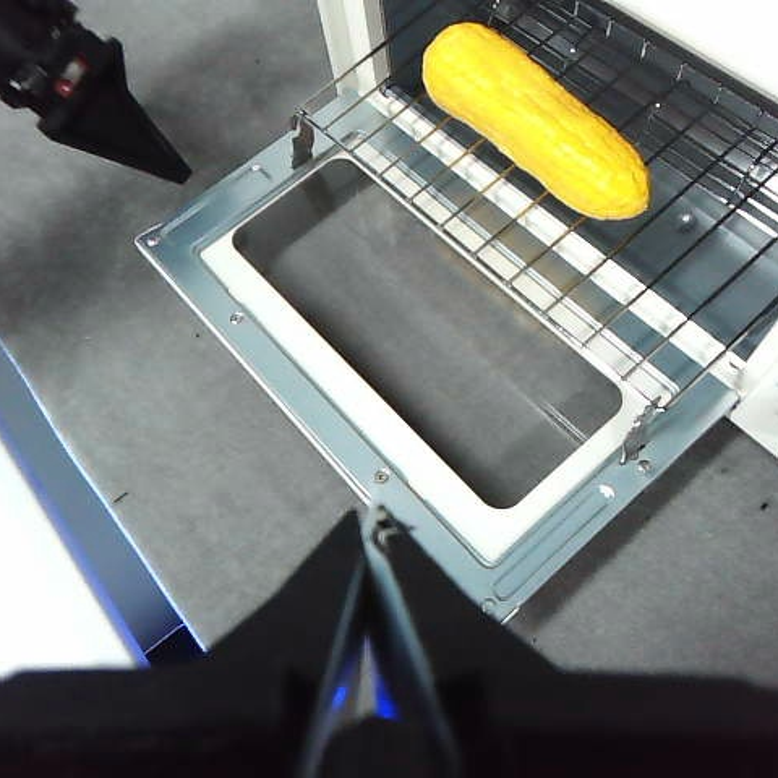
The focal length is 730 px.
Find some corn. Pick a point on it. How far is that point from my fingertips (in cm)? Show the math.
Where the fingertips would meet: pixel (370, 527), depth: about 13.4 cm
Corn: pixel (532, 114), depth: about 33.0 cm
Forward = object depth - fingertip depth = 33.0 - 13.4 = 19.6 cm
Right of the fingertips: about 7.3 cm
Down from the fingertips: about -14.9 cm
Distance = sqrt(forward^2 + right^2 + down^2) = sqrt(19.6^2 + 7.3^2 + (-14.9)^2) = 25.7 cm
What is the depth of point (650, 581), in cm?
35.6
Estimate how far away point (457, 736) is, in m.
0.07
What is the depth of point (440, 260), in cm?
44.4
